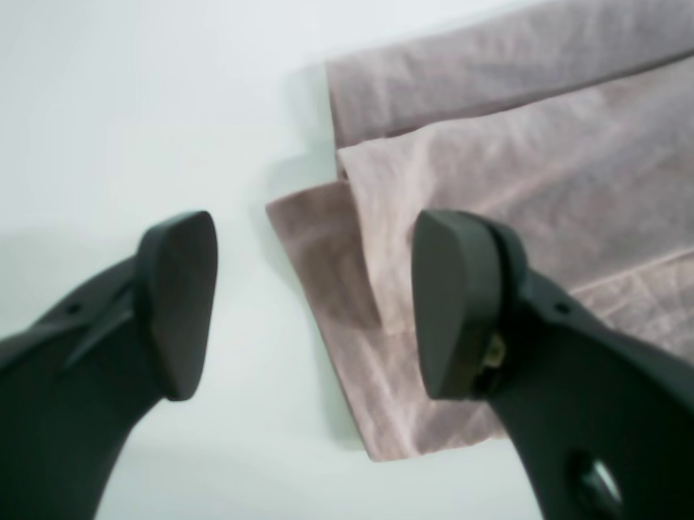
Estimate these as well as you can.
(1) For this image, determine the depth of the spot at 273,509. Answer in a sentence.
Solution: From the viewpoint of this photo, the spot at 273,509 is 225 mm away.
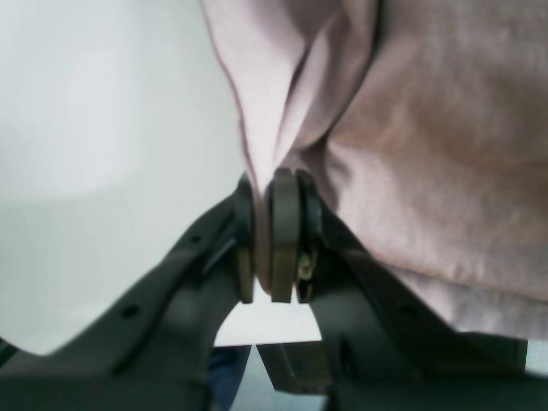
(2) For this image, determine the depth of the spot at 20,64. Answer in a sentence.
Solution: From the viewpoint of this photo, the spot at 20,64 is 142 mm away.
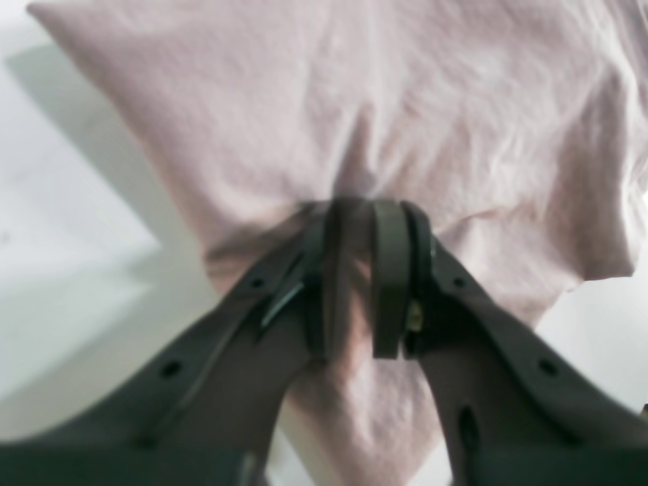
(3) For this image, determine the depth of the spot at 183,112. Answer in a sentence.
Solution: From the viewpoint of this photo, the spot at 183,112 is 102 mm away.
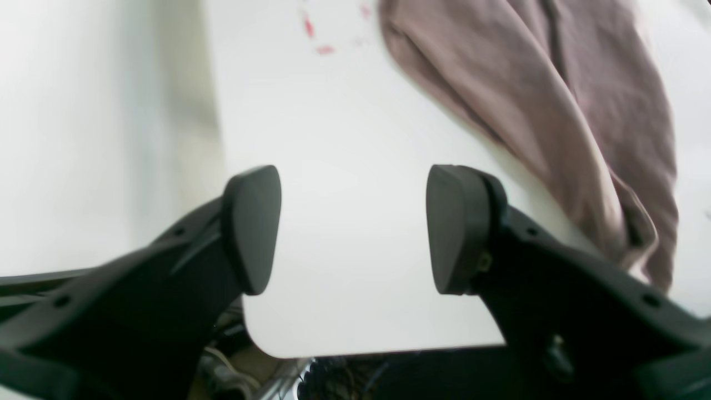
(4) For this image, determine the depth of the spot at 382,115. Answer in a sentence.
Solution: From the viewpoint of this photo, the spot at 382,115 is 357 mm away.
